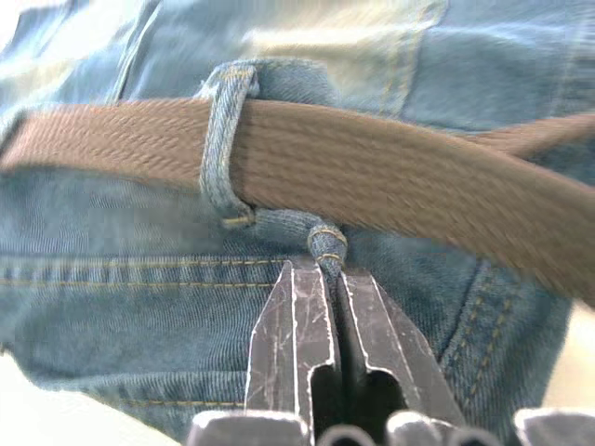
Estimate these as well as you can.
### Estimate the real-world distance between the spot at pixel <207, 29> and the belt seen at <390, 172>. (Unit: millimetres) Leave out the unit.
193

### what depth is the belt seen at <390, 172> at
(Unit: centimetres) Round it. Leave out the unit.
9

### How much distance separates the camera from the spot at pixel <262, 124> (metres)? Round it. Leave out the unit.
0.10

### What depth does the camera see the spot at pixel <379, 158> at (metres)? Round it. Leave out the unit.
0.09

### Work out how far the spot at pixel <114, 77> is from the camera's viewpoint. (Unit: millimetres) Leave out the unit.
238

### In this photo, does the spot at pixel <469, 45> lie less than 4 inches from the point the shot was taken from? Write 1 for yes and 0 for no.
0

